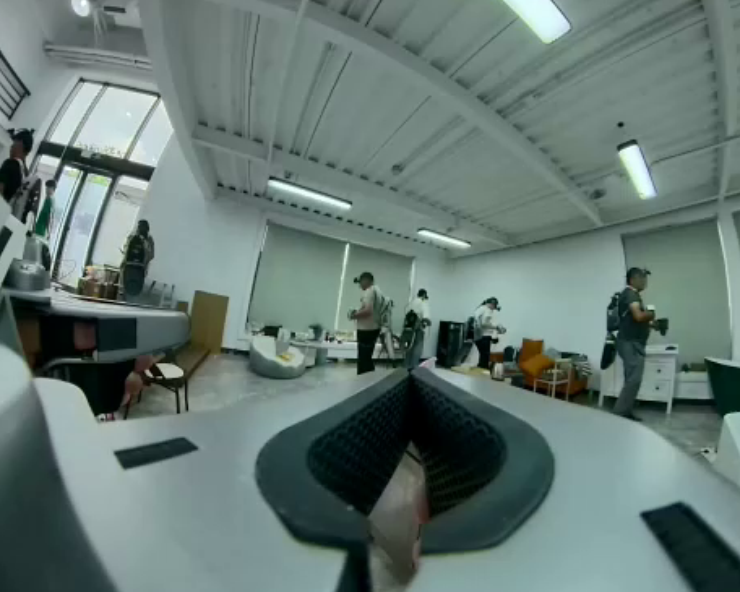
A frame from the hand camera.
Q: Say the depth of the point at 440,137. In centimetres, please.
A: 200.5
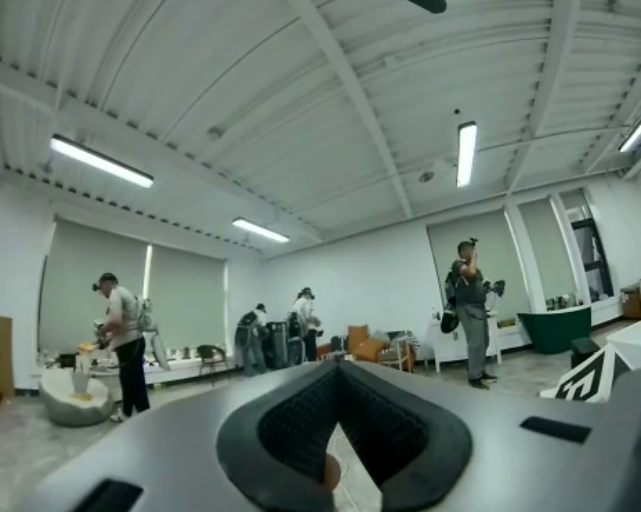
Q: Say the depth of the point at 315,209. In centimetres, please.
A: 361.2
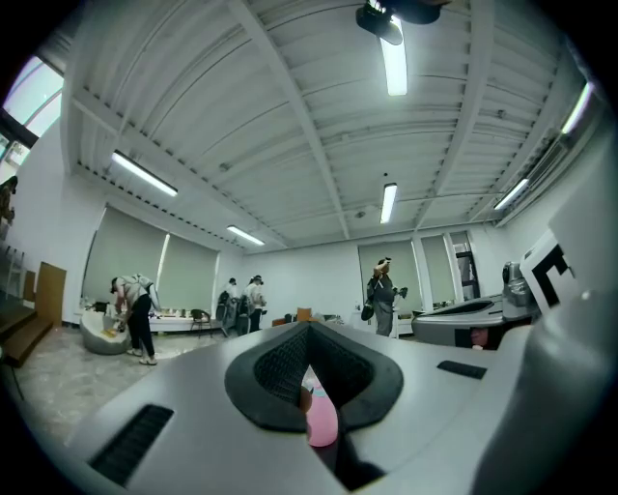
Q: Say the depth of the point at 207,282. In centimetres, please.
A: 390.8
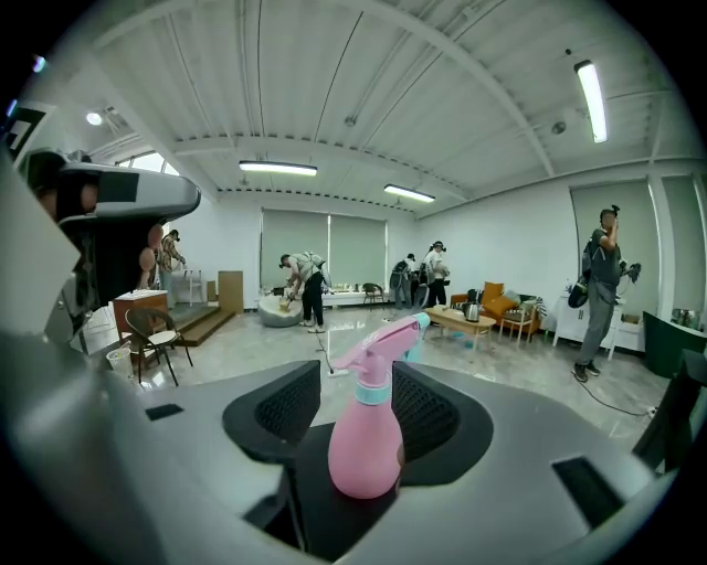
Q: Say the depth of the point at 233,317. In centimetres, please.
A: 308.6
